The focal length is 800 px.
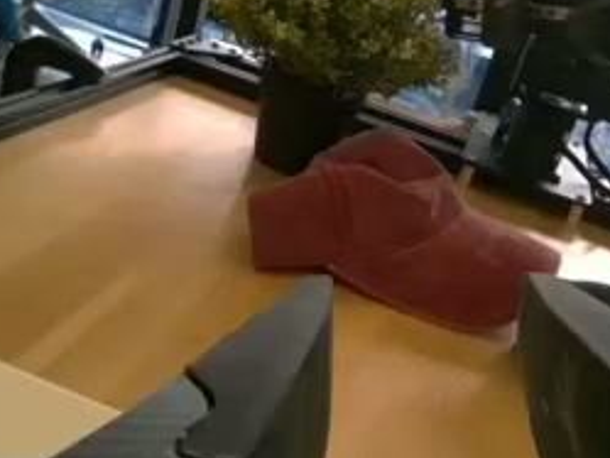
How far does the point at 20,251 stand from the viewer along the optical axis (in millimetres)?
462

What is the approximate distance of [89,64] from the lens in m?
0.68

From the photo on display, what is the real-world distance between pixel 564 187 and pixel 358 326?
1.233 feet

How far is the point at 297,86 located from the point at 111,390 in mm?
317

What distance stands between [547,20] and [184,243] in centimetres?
31.2

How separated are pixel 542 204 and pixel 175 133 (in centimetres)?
35.9

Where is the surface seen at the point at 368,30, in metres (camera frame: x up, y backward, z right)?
(0.143, -0.561, 0.046)

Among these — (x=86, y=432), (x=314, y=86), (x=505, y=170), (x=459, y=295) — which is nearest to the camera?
(x=86, y=432)

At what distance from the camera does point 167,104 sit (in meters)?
0.75

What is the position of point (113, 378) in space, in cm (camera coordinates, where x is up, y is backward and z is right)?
(-7.0, -38.6, -8.9)

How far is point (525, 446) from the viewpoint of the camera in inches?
16.62

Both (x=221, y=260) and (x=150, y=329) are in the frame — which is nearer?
(x=150, y=329)

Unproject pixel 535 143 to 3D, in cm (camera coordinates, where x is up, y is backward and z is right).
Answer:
(8.4, -75.6, 22.5)

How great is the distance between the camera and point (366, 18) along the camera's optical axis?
0.56 metres

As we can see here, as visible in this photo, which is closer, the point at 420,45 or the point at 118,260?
the point at 118,260

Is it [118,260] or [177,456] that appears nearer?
[177,456]

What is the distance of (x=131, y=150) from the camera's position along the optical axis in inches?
24.73

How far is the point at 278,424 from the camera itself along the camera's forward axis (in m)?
0.07

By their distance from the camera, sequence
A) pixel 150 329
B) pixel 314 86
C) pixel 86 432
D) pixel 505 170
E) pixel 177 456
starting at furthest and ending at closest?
pixel 505 170, pixel 314 86, pixel 150 329, pixel 86 432, pixel 177 456

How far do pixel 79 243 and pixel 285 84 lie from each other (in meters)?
0.22

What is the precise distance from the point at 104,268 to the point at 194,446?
421 mm

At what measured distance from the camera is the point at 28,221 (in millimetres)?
492

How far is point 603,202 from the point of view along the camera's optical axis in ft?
2.51
